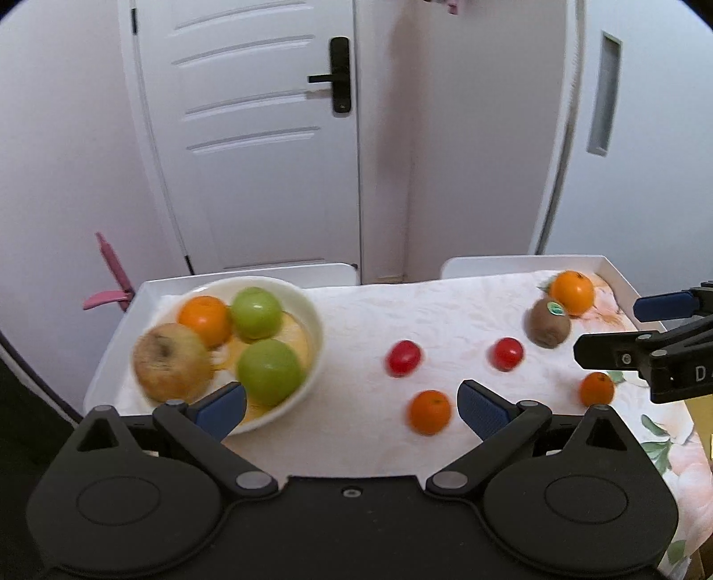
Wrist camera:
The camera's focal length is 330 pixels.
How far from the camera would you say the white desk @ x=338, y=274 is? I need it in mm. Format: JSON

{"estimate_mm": 388}

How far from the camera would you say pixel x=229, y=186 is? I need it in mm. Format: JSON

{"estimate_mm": 1144}

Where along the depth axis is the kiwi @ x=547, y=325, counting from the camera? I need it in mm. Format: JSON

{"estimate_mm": 310}

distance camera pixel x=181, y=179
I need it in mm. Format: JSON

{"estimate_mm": 1091}

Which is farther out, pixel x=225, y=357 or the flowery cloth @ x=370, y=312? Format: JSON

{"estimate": "flowery cloth @ x=370, y=312"}

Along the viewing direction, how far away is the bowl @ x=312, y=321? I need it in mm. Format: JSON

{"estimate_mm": 334}

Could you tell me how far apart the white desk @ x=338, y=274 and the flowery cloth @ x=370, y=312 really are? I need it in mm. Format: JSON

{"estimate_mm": 60}

